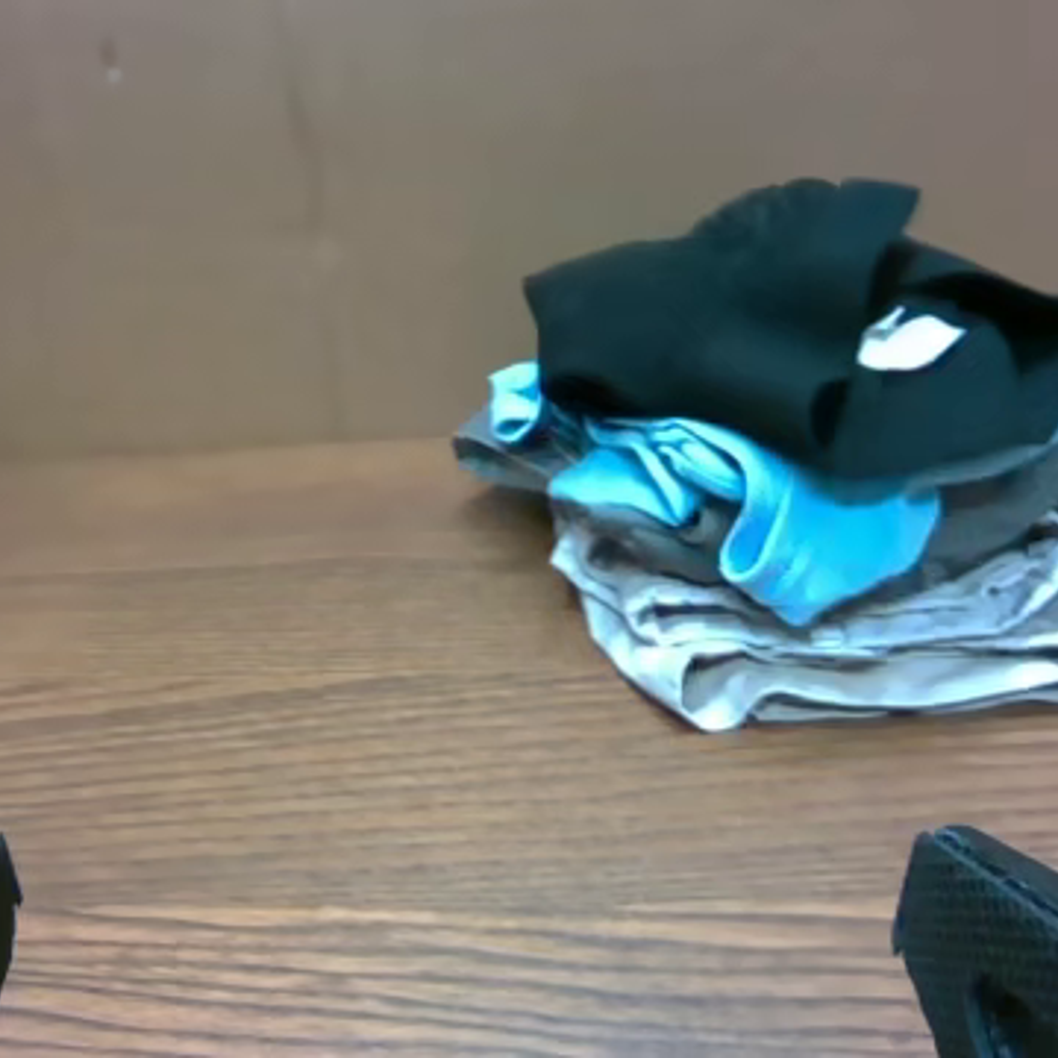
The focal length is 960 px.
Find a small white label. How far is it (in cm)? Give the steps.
Position in the image: (906, 348)
Opposite edges: (864, 332), (941, 352)
Apparent size = √((941 - 864)² + (352 - 332)²) = 80 px
True size ≈ 2.6 cm
Distance = focal length × true size / apparent size = 960 × 2.6 / 80 = 31.2 cm
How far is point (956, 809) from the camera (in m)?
0.316
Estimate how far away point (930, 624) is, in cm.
35.7
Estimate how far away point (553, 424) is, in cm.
42.1
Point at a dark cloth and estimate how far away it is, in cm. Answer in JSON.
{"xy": [703, 324], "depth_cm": 36.8}
